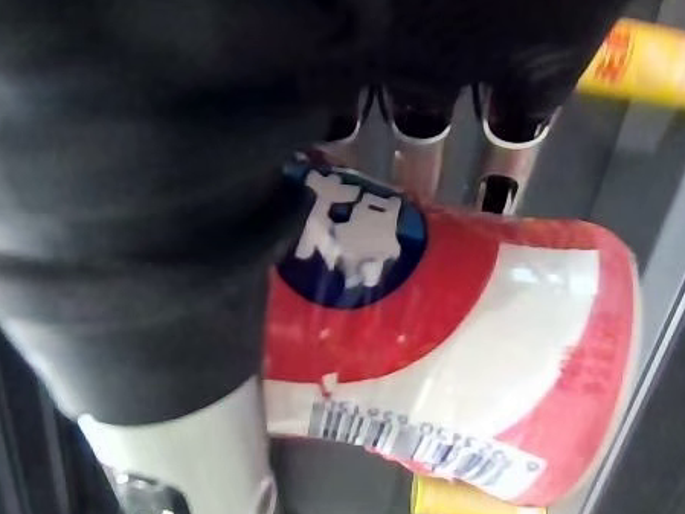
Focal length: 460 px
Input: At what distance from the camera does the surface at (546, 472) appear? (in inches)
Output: Roughly 4 in from the viewpoint.
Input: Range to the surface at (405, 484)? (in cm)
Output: 80 cm or so.
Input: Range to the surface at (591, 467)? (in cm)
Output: Maybe 9 cm.
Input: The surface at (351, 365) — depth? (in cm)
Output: Somewhere near 9 cm.
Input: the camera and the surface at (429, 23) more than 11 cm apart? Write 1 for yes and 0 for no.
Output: 0
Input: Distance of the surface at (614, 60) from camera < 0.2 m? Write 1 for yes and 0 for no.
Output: 0
